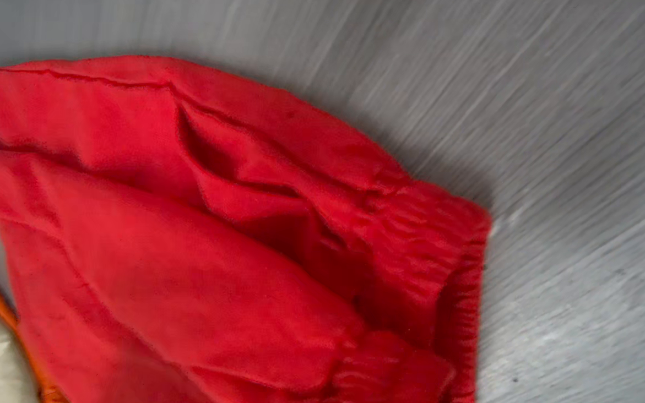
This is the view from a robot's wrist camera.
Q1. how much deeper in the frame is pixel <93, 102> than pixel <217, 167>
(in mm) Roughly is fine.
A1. 53 mm.

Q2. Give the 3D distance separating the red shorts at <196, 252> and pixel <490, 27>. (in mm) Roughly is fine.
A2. 165 mm.

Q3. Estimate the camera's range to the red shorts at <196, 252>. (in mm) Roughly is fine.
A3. 200 mm.

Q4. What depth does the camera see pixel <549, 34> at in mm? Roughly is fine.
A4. 118 mm.

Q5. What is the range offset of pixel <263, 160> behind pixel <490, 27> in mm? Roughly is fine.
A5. 55 mm.

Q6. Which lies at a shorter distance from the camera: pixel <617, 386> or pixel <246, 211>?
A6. Pixel <617, 386>.

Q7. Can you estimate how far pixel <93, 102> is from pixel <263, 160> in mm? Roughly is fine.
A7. 143 mm.

